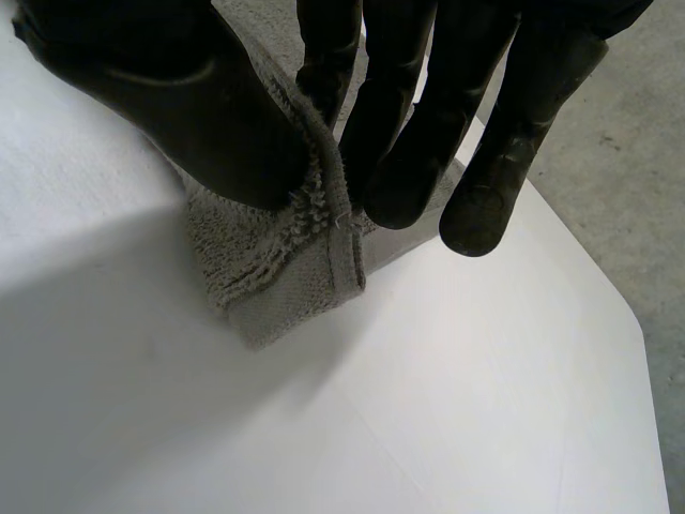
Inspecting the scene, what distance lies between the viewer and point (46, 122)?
0.515 feet

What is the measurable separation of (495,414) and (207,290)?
0.599 feet

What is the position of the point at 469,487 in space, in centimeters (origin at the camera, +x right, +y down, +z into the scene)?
(6.3, 11.3, 20.1)

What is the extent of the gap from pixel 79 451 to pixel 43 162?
99mm

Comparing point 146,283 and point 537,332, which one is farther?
point 537,332

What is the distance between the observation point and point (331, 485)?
6.12 inches

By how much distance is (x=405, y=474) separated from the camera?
0.591 ft

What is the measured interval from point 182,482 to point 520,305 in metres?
0.30

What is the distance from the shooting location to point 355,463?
0.549 feet

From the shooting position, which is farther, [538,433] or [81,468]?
[538,433]

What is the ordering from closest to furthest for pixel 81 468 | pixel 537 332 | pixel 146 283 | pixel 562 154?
1. pixel 81 468
2. pixel 146 283
3. pixel 537 332
4. pixel 562 154

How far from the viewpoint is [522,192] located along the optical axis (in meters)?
0.56

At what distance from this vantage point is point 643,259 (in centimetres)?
57.5

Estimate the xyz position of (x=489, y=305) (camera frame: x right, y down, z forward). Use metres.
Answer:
(0.111, 0.038, 0.310)

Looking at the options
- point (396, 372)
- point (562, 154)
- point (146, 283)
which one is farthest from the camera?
point (562, 154)

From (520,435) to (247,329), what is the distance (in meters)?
0.19

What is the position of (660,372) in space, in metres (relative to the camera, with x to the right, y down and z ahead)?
(0.471, 0.174, 0.611)

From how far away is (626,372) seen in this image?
0.44m

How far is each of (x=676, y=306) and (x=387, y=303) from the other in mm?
555

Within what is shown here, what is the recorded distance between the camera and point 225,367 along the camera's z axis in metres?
0.15

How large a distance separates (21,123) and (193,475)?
0.447 ft

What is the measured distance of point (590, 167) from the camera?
0.57m

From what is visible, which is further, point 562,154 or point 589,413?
point 562,154
